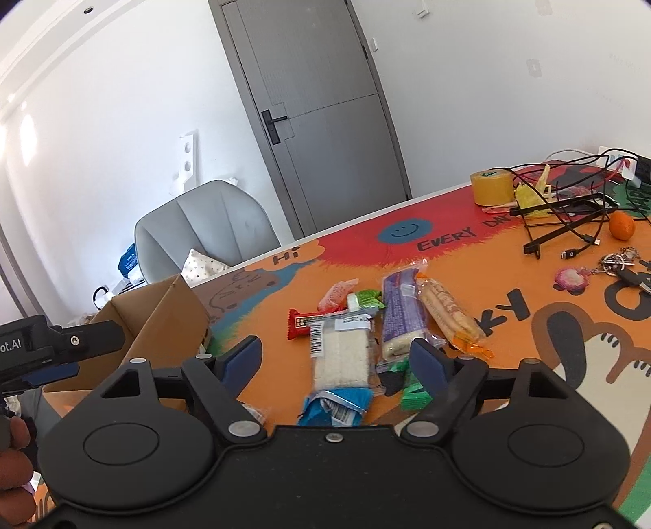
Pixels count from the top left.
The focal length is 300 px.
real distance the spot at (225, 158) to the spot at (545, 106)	176.2 cm
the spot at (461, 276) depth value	34.3 cm
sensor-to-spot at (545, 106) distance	60.6 cm
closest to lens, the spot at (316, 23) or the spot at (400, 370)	the spot at (400, 370)
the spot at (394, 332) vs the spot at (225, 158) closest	the spot at (394, 332)
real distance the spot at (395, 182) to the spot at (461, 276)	181.9 cm
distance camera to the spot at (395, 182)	203.6 cm
